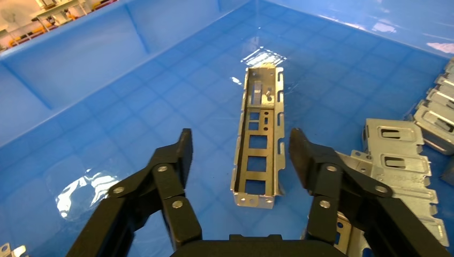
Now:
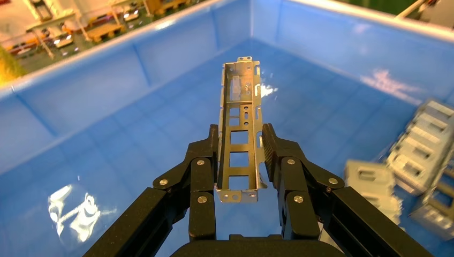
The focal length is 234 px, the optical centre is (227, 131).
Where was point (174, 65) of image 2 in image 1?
[173, 30]
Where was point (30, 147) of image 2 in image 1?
[26, 121]
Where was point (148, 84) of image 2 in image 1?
[145, 52]
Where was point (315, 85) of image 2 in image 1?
[328, 44]
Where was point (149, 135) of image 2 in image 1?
[148, 104]
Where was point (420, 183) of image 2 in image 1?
[452, 141]
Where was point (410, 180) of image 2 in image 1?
[441, 138]
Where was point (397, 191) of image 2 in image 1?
[426, 149]
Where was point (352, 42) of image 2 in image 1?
out of view
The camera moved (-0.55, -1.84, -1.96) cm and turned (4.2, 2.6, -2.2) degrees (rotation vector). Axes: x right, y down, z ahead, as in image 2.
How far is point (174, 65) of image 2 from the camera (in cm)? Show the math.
Same point in image 1: (173, 30)
Lens distortion: small
Without the rotation = (173, 30) rotated by (-4.2, -2.6, 2.2) degrees = (167, 47)
Shift in y = 47 - 65 = -18 px
Pixels from centre = 47 - 131 = -84 px
Depth = (focal length × move down - pixels from centre × move ahead) / shift = (234 × (-1.84) - (-84) × (-1.96)) / (-18) = (-430.56 - 164.64) / (-18) = -595.2 / (-18) = 33.1 cm
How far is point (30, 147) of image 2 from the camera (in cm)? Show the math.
Same point in image 1: (26, 121)
Lens distortion: small
Without the rotation = (26, 121) rotated by (-4.2, -2.6, 2.2) degrees = (7, 130)
Shift in x = 7 - 30 = -23 px
Pixels from centre = 7 - 227 = -220 px
Depth = (focal length × move right - pixels from centre × move ahead) / shift = (234 × (-0.55) - (-220) × (-1.96)) / (-23) = (-128.7 - 431.2) / (-23) = -559.9 / (-23) = 24.3 cm
